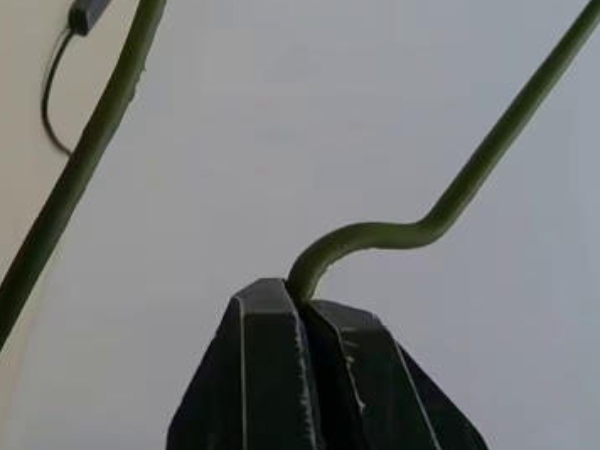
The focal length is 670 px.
Prompt: What depth would a depth sensor at the camera report for the spot at 159,248?
Response: approximately 26.6 inches

Prompt: What is the Euclidean distance between the spot at 366,417 and the spot at 159,248?
Response: approximately 24.8 inches

Prompt: Estimate depth: the spot at 75,412.
Response: approximately 26.0 inches

Prompt: Compared with the spot at 337,245, is the spot at 307,346 closer to the camera?
Response: yes

Prompt: Depth reading at the spot at 366,417?
Response: approximately 2.6 inches

Prompt: Is the spot at 198,203 at less than 50 inches from the camera?
Response: yes

Prompt: How much is the distance from the spot at 307,346 to the spot at 198,203?
Response: approximately 24.2 inches

Prompt: Find the distance between the spot at 75,412 and the spot at 337,245.
Response: approximately 24.8 inches

